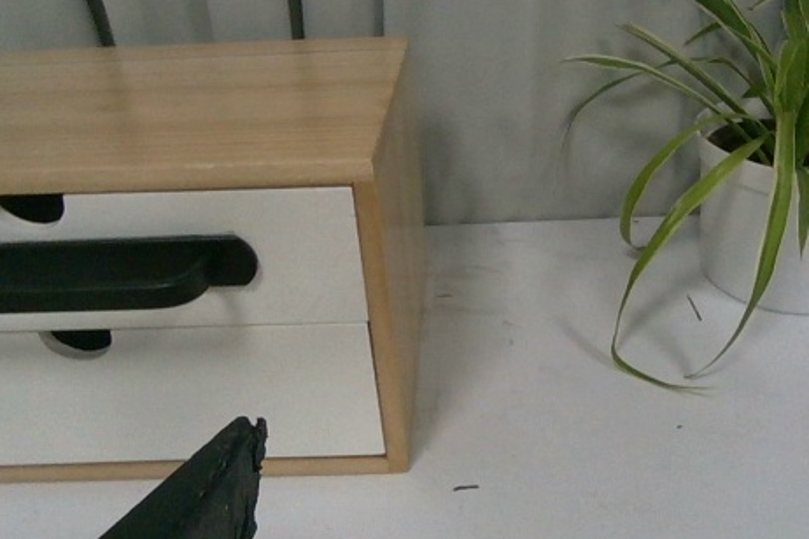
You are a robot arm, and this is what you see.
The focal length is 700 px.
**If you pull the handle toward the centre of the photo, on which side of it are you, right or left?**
right

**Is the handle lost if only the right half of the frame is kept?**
yes

